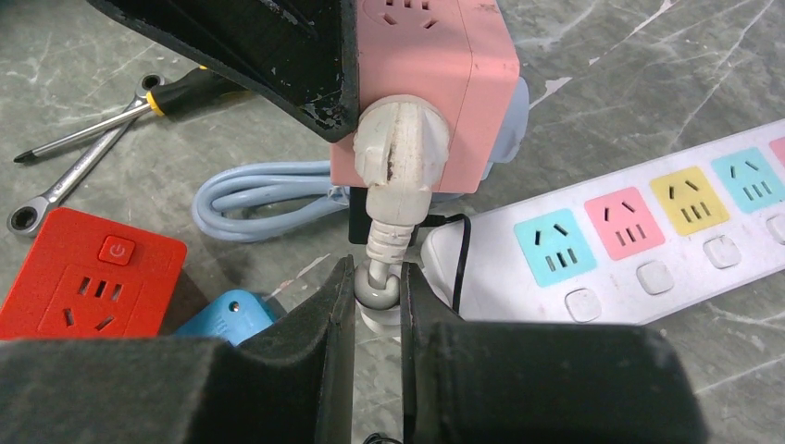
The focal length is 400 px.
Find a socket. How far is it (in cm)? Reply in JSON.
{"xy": [693, 207], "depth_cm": 21.2}
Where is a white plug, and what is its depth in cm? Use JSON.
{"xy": [402, 139], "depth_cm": 11.3}
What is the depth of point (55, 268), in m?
0.175
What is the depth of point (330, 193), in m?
0.252
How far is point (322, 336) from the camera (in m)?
0.079
